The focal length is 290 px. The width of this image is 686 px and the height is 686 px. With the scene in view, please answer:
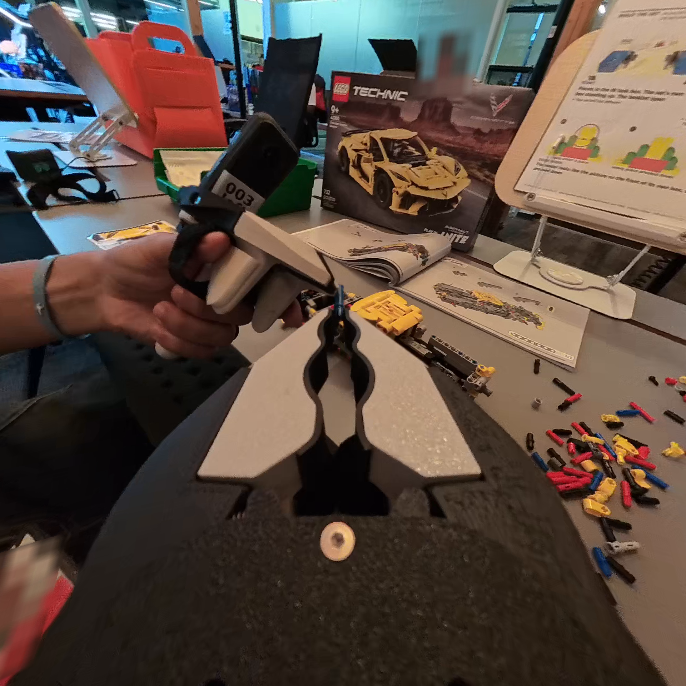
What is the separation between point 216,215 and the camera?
0.166m

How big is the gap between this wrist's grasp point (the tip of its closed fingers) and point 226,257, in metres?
0.081

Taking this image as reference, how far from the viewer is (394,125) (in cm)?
56.7

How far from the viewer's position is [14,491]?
0.222 metres

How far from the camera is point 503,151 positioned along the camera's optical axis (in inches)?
19.58

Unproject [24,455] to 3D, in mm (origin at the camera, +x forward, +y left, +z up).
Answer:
(244, 271, -96)

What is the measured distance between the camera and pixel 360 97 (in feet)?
1.895

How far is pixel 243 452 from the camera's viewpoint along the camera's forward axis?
6.9 centimetres

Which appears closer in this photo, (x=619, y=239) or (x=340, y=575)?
(x=340, y=575)

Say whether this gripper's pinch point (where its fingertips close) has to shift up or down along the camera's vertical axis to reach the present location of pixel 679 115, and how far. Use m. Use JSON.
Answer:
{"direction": "up", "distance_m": 0.274}

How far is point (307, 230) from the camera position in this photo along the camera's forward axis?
2.034ft

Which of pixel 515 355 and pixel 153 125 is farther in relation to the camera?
pixel 153 125

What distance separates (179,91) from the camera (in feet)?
2.851

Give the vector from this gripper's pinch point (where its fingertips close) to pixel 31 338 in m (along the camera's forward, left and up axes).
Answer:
(0.067, 0.236, -0.011)

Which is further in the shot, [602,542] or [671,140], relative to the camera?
[671,140]

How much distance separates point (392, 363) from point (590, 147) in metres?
0.554

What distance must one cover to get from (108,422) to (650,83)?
0.764 metres

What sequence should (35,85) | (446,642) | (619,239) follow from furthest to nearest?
1. (619,239)
2. (35,85)
3. (446,642)

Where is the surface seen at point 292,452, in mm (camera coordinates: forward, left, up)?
(68, 12, -26)

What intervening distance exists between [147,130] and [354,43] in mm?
4637

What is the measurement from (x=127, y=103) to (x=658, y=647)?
4.089 ft

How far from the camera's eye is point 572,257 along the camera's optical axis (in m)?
2.560

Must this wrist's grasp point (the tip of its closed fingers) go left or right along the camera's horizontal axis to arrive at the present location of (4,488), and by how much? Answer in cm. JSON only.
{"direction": "left", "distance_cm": 26.1}

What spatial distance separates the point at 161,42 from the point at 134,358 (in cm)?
148.9

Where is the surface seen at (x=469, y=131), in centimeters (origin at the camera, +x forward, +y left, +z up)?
(51.0, -22.4, 37.5)

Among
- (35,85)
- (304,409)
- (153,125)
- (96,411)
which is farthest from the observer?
(35,85)

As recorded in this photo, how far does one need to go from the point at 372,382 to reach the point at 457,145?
611 mm
